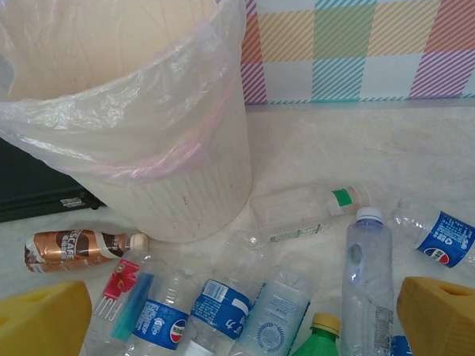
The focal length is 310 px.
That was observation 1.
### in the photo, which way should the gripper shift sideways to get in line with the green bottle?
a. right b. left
a

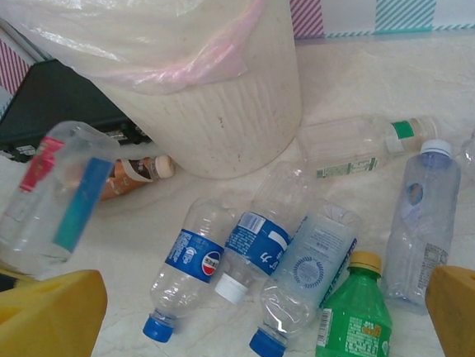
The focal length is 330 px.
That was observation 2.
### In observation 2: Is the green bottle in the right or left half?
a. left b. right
b

